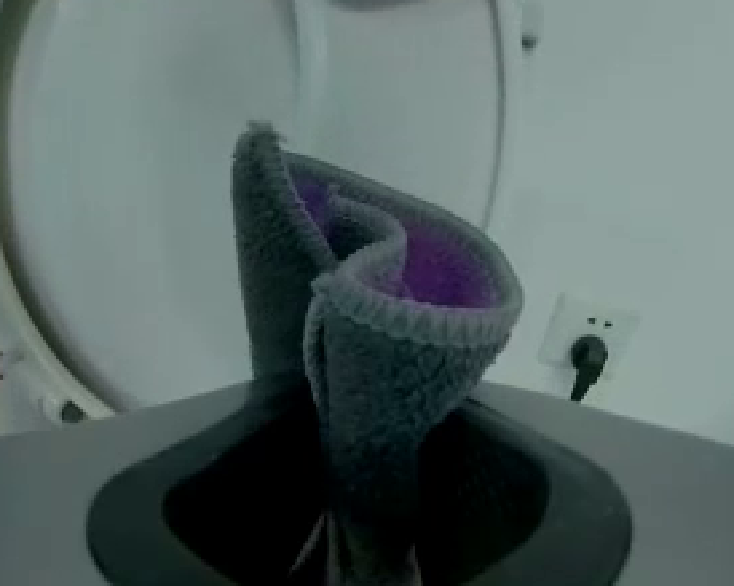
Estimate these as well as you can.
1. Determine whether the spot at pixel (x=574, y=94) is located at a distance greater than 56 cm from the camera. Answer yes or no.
No.
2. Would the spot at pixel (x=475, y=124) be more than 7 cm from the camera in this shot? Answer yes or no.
Yes.
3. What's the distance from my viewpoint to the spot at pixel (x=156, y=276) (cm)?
Looks like 19.3 cm.
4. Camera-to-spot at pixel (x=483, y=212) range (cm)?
The camera is 10.9 cm from the spot at pixel (x=483, y=212).
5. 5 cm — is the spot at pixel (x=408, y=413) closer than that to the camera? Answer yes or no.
No.
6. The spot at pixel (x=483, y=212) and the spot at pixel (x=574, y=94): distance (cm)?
My estimate is 24.3 cm.
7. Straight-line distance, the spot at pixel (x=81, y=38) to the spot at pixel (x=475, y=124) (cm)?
About 20.1 cm.
